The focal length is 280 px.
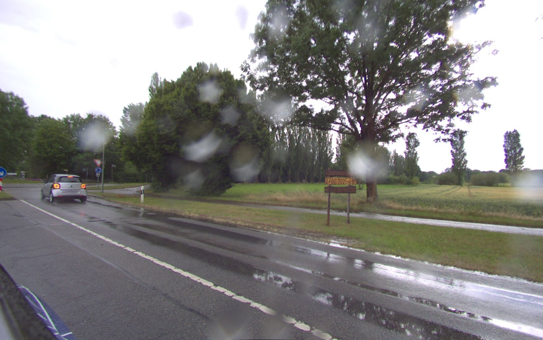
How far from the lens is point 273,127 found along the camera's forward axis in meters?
17.3

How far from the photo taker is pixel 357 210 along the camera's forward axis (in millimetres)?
13996

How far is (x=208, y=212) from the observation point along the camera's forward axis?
12.2 metres

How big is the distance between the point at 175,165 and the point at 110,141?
46.0m

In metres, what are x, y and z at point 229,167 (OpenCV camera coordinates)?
(-2.66, -0.14, 20.07)

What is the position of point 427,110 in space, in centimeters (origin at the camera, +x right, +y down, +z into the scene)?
(721, -258, 1274)

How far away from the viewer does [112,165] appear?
60688 mm

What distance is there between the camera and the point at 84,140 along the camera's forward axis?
2251 inches

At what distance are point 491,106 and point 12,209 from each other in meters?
22.7

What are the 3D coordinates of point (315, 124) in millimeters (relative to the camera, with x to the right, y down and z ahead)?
(2768, -2491, 16213)

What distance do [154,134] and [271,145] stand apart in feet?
29.5

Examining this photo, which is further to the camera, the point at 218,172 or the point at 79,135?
the point at 79,135

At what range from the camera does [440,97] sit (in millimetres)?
12091

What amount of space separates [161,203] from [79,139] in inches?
2130

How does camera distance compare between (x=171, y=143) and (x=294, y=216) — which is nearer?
(x=294, y=216)

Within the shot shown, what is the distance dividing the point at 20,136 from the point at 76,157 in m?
28.4

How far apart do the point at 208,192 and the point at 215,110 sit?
21.3 ft

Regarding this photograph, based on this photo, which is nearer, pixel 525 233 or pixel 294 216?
pixel 525 233

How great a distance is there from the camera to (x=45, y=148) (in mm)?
53855

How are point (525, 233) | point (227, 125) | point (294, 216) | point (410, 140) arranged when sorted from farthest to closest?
point (227, 125)
point (410, 140)
point (294, 216)
point (525, 233)

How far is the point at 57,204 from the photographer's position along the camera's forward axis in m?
14.4

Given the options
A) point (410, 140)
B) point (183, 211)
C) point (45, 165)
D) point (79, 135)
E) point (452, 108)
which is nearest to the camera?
point (183, 211)

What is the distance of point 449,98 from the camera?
12.6 metres
